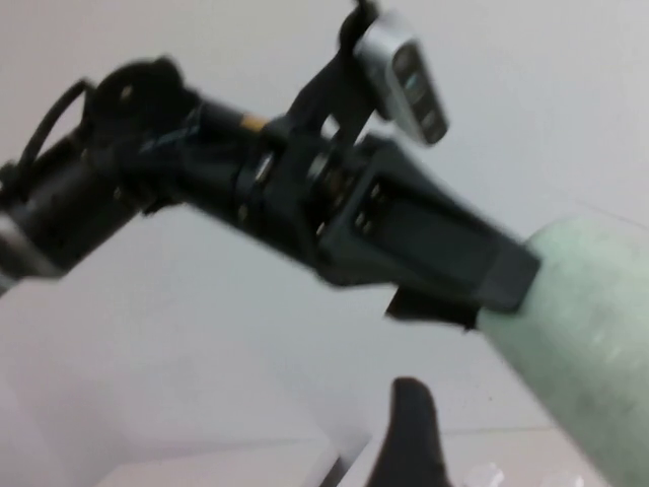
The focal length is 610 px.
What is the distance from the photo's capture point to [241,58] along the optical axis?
2.384 feet

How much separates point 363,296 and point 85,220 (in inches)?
19.81

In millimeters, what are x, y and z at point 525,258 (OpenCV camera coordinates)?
(75, 1, 229)

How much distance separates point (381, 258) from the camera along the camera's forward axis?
23.0 centimetres

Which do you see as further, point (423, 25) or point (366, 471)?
point (366, 471)

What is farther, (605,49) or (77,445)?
(77,445)

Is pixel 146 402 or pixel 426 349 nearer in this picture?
pixel 426 349

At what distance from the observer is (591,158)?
2.001 ft

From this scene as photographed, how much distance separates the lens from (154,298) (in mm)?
946

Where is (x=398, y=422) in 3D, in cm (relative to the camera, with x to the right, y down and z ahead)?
(1.1, 2.5, 9.4)

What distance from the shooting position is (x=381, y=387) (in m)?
0.850

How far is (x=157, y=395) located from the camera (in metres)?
1.044

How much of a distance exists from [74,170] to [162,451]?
2.947 feet

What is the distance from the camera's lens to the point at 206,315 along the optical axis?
919 mm

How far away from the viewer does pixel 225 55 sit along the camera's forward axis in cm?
73.4

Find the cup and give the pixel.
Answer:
(598, 335)

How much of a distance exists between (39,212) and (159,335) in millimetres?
685

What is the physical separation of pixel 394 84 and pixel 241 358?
69.3cm
